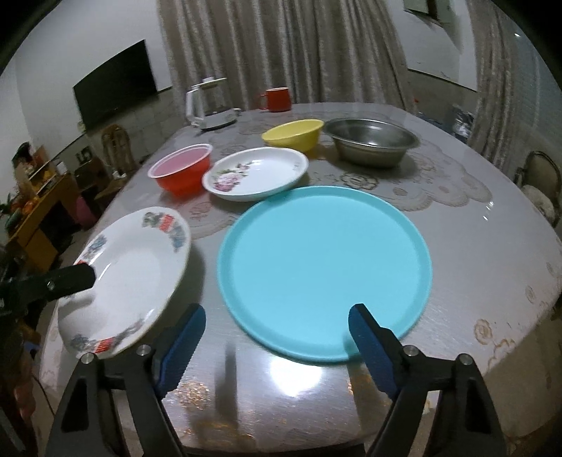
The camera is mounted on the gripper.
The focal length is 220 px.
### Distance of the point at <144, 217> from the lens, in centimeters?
24.1 cm.

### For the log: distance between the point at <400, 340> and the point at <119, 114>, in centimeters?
258.9 cm.

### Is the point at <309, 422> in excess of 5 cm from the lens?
Yes.

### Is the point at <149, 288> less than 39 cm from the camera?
Yes.

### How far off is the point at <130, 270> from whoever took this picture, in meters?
0.212 m.

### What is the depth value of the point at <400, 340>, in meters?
0.136 m.

